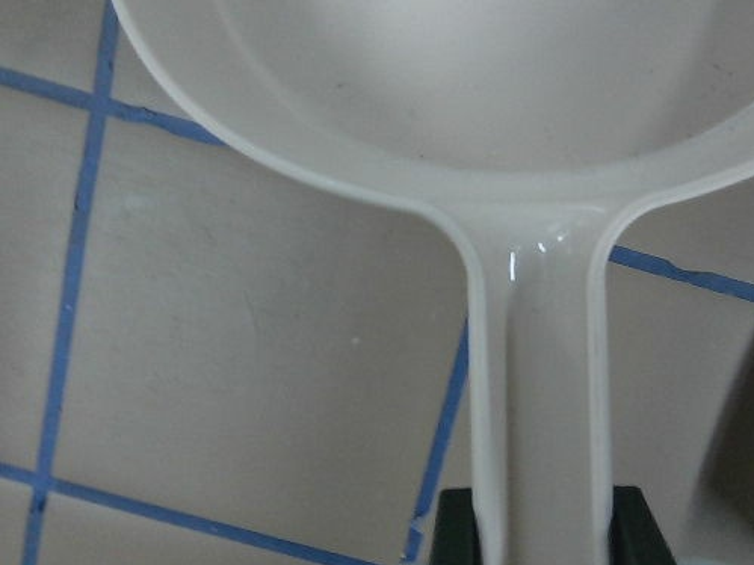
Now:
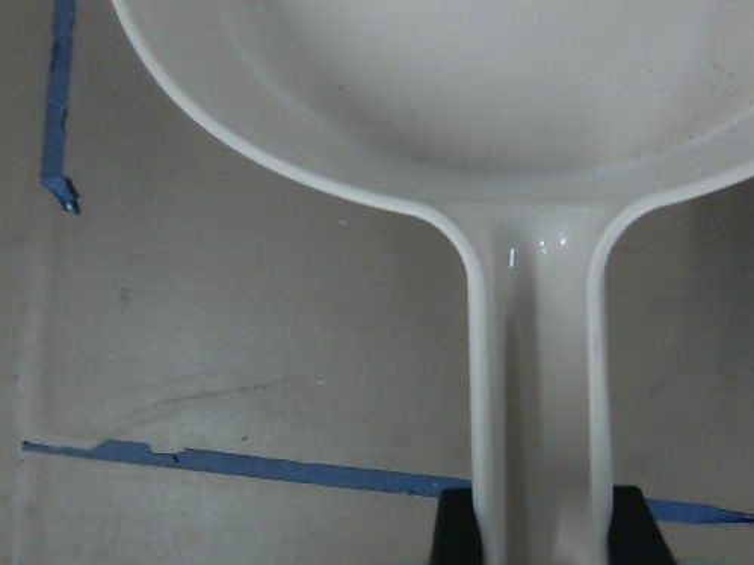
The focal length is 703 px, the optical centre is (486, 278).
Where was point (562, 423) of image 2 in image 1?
moved
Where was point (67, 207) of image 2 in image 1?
out of view
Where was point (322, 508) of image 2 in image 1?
out of view
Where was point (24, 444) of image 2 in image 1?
out of view
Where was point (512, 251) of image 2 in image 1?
moved
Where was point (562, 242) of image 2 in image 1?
moved
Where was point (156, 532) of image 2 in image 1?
out of view
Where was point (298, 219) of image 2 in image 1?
out of view
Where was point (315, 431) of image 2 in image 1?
out of view
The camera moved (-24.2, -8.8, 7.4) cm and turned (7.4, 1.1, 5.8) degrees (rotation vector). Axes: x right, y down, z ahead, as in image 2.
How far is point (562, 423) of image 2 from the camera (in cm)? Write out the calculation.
In image 1: it moved, so can't triangulate
Depth ≈ 14.6 cm
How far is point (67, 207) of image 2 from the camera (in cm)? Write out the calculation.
In image 1: out of view, so can't triangulate
Depth ≈ 31.9 cm
